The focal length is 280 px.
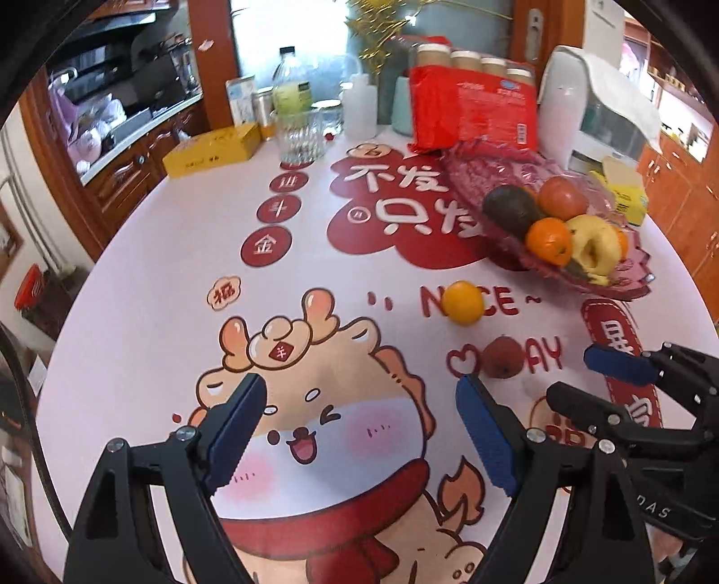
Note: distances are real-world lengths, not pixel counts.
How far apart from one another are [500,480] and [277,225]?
299 mm

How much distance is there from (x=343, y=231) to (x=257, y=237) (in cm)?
9.4

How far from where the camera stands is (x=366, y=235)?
0.275 m

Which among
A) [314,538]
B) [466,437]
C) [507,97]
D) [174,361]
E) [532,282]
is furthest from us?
[507,97]

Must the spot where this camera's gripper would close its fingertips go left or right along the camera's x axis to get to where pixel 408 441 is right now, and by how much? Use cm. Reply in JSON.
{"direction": "right", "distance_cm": 3.3}

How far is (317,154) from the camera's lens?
1.277 ft

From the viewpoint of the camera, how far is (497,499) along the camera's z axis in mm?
131

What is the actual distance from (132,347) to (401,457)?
255mm

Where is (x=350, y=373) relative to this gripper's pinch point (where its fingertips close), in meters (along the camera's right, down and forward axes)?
(-0.005, 0.013, 0.059)

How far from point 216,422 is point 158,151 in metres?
1.698

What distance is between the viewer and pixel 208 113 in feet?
1.476

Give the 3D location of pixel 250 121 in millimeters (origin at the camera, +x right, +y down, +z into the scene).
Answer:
(-222, -379, 448)

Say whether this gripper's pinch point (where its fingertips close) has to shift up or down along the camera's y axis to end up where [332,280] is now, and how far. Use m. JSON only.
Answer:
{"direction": "up", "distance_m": 0.056}

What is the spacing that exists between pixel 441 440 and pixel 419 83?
0.462 metres

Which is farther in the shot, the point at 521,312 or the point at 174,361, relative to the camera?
the point at 521,312

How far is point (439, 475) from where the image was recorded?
0.477 feet

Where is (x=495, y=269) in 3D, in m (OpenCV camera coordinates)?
(0.136, -0.034, 0.247)

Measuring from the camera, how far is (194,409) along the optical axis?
0.560 feet

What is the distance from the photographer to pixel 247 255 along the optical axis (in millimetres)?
262

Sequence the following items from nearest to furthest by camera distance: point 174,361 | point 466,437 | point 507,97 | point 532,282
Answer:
point 466,437, point 174,361, point 532,282, point 507,97

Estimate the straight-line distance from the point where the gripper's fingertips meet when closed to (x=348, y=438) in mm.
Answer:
61

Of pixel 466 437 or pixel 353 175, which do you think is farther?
pixel 353 175

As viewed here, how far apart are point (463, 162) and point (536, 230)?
0.494ft

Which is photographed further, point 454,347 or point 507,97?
point 507,97

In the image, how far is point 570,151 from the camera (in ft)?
1.136

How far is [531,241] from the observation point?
18.0 centimetres

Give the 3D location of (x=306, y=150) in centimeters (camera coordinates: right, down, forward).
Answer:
(-8.0, -23.7, 37.4)
